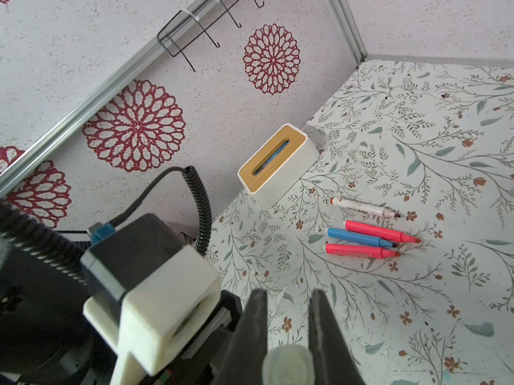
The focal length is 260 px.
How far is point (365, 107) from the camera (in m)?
0.637
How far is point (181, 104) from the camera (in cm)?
64.2
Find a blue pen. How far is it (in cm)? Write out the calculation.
Pixel: (357, 238)
Opposite edges: (327, 231), (395, 246)
Apparent size = √((395 - 327)² + (246 - 231)²) = 70 px
Real size ≈ 11.3 cm
Depth = focal length × real size / apparent size = 260 × 11.3 / 70 = 42.0 cm
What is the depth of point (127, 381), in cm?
11.8
